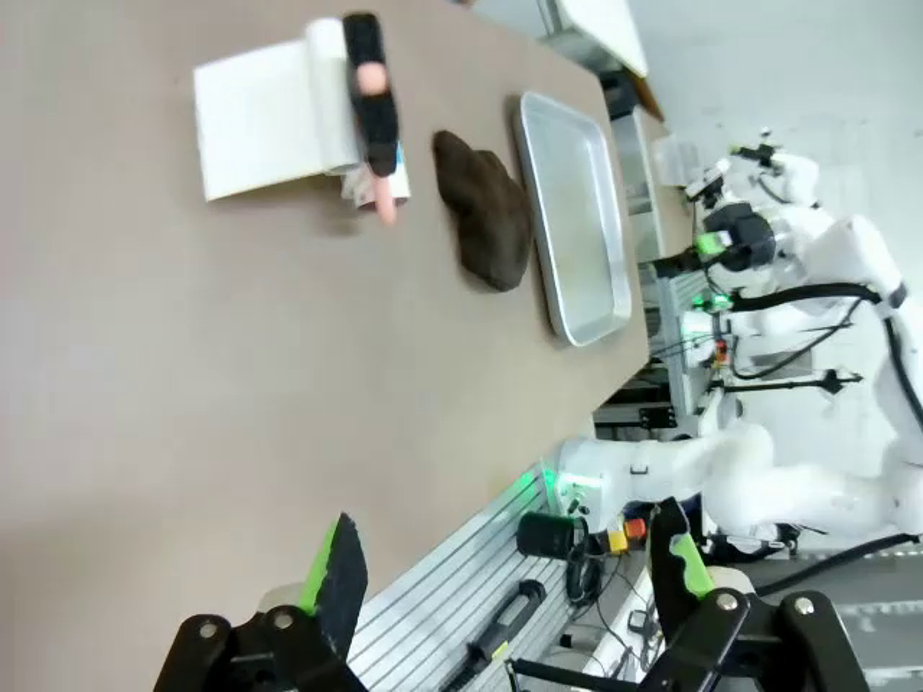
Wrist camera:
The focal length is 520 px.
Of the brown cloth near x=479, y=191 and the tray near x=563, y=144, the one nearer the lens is the brown cloth.
